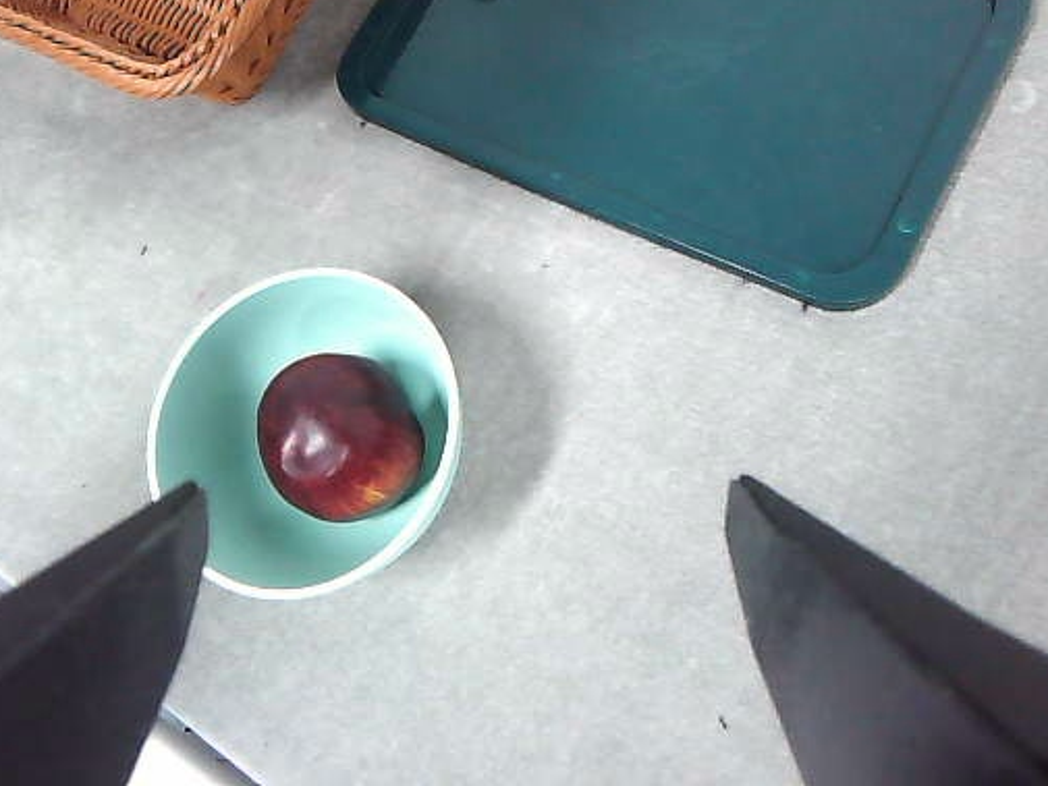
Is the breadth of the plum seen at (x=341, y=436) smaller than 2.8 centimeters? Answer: no
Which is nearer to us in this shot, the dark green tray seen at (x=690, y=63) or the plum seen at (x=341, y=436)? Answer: The plum is closer to the camera.
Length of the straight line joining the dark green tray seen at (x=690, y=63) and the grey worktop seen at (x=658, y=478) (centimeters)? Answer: My estimate is 17.8 centimeters.
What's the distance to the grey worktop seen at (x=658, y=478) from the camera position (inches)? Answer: 13.7 inches or so.
